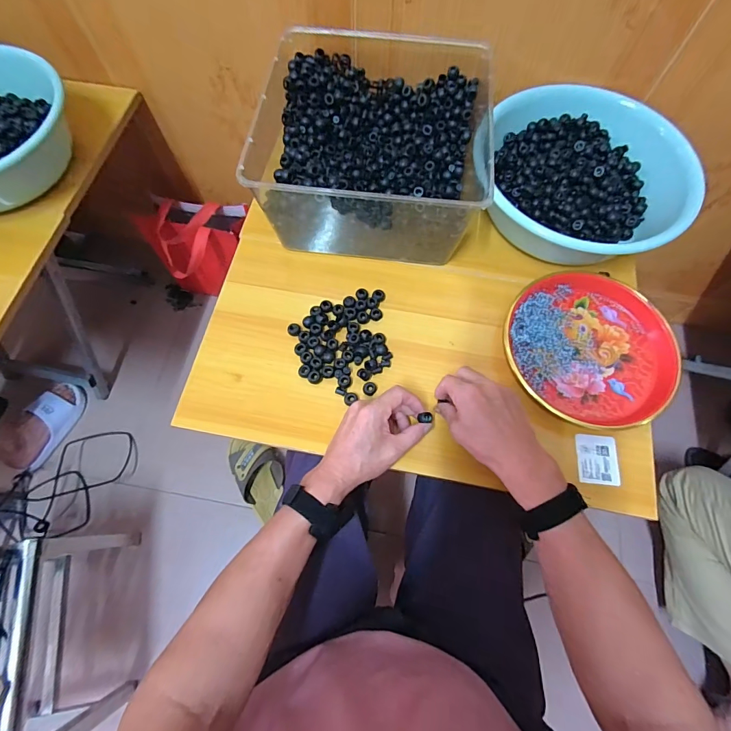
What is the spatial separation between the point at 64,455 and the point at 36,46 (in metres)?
0.791

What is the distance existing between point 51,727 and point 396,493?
697 mm

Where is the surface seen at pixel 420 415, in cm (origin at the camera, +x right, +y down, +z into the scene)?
(6.5, 5.9, 45.7)

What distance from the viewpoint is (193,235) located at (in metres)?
0.815

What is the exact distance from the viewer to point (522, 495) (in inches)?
14.86

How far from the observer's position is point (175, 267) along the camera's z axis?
2.773ft

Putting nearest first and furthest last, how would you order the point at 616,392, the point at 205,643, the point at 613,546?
the point at 205,643
the point at 616,392
the point at 613,546

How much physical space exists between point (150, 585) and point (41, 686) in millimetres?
205

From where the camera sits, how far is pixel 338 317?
20.84 inches

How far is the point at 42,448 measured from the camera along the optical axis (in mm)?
886

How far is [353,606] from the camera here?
491mm

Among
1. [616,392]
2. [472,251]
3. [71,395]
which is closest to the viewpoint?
[616,392]

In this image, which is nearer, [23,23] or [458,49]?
[458,49]

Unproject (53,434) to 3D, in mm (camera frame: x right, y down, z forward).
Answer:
(-729, 161, 904)

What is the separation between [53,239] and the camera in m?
0.578

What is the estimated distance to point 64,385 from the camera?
952 millimetres

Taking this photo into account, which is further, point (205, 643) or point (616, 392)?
point (616, 392)

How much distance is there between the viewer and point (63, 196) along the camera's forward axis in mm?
604

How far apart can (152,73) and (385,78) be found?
0.403 metres

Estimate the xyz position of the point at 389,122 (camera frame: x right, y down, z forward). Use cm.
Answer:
(3.6, -36.1, 57.3)

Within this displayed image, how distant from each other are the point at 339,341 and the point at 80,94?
57.9 centimetres

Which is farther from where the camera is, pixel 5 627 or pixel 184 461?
pixel 184 461

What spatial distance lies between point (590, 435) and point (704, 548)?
1.462 ft
